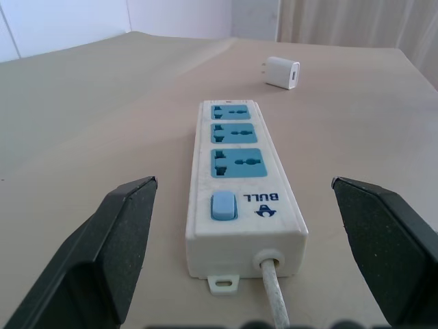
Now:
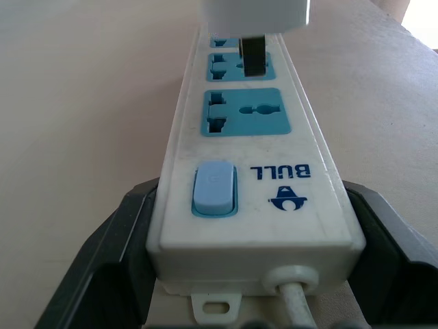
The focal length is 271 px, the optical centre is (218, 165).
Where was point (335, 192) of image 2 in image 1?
moved
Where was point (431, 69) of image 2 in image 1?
out of view
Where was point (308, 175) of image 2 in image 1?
moved
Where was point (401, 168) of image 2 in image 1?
hidden
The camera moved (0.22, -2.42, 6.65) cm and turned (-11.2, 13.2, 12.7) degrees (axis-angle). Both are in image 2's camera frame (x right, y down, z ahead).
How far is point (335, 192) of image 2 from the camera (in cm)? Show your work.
Match in image 1: it moved, so can't triangulate
Depth by eye ≈ 7.5 cm
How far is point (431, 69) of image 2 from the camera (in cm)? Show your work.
Match in image 1: out of view, so can't triangulate
Depth by eye ≈ 19.7 cm
